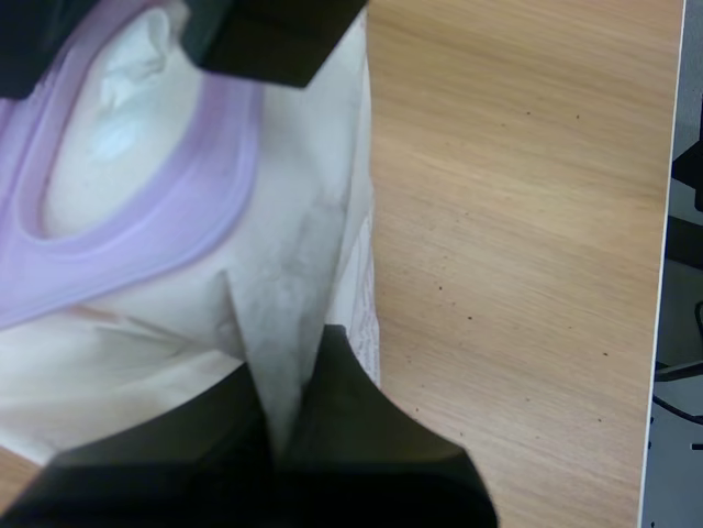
What distance separates point (417, 372) from the camera?
Roughly 0.151 m from the viewpoint.

What's the distance between point (504, 153) and point (417, 372)?
About 0.106 m apart.

What's the depth to point (506, 255)?
Close to 0.172 m.

How much is the distance from point (506, 255) to point (582, 277)?
Roughly 0.032 m.

Work out how far point (477, 134) is from the camera's viewpoint.
I'd say 0.194 m.

For point (582, 277) and point (89, 404), which is farther from the camera?
Point (582, 277).

